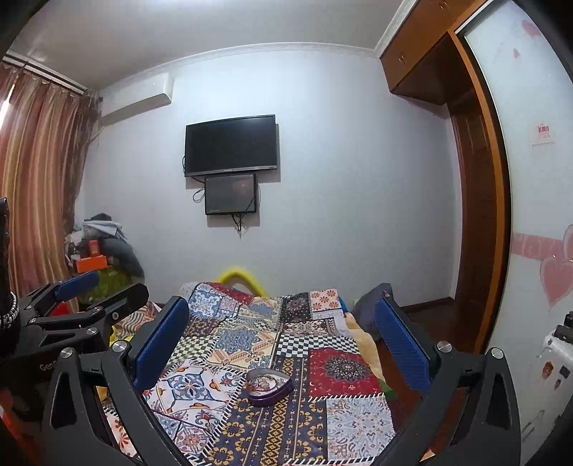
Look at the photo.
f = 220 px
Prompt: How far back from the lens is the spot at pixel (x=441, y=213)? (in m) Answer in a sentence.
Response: The distance between the lens and the spot at pixel (x=441, y=213) is 1.63 metres.

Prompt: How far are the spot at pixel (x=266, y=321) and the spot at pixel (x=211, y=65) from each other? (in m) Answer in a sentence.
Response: In the real scene, the spot at pixel (x=266, y=321) and the spot at pixel (x=211, y=65) are separated by 2.12 metres, point to point.

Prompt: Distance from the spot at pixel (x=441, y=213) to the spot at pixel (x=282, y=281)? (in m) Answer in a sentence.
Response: The real-world distance between the spot at pixel (x=282, y=281) and the spot at pixel (x=441, y=213) is approximately 1.57 metres.

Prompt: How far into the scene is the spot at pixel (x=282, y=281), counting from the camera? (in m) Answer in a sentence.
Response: The camera sees the spot at pixel (x=282, y=281) at a depth of 1.71 metres.

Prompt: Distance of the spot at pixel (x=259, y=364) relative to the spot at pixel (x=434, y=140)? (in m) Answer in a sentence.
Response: The direct distance between the spot at pixel (x=434, y=140) and the spot at pixel (x=259, y=364) works out to 2.21 metres.

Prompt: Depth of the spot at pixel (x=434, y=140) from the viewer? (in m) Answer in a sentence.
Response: The spot at pixel (x=434, y=140) is at a depth of 1.55 metres.

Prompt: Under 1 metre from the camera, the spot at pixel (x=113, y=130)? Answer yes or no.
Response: no

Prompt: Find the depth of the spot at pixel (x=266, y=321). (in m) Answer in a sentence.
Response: The camera is separated from the spot at pixel (x=266, y=321) by 0.83 metres.

